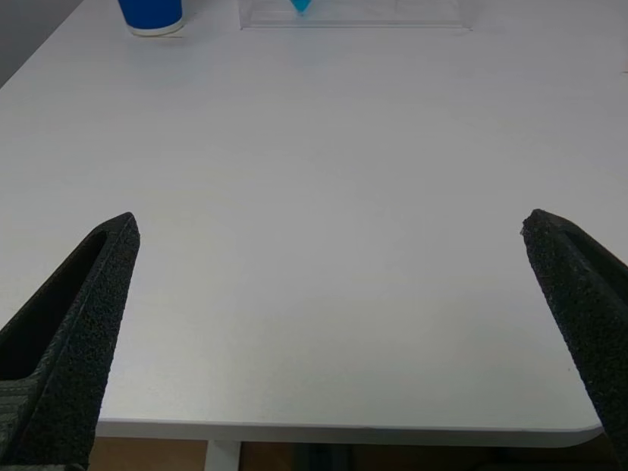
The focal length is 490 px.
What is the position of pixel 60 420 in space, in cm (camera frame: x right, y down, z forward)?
(-4.1, 3.0, 7.6)

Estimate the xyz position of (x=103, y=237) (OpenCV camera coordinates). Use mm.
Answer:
(-47, 0, 107)

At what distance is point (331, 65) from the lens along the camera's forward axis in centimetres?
45.8

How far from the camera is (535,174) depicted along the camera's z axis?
0.343 meters

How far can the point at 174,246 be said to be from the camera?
0.295 meters

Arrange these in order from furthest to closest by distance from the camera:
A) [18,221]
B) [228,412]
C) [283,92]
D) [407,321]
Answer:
[283,92]
[18,221]
[407,321]
[228,412]

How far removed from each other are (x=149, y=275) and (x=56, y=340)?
206 mm

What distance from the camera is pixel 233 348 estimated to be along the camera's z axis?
246 millimetres

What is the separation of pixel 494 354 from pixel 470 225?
0.299 feet

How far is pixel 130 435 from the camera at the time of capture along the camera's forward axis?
0.229 m

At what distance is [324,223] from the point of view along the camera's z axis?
0.309 meters

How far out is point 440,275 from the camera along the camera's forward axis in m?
0.280

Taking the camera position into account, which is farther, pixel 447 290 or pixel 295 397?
pixel 447 290

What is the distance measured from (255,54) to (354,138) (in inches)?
6.63

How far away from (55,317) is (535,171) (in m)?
0.333

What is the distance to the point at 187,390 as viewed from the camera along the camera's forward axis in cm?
23.1

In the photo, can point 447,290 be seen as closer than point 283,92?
Yes

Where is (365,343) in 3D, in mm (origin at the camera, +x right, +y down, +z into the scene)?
(26, 55, 249)

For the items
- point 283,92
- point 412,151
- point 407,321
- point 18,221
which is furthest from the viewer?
point 283,92

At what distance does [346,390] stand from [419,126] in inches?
9.07

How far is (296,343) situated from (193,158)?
17.5 cm

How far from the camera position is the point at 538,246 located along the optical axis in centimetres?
11.8

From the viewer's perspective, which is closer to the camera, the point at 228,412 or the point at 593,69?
the point at 228,412
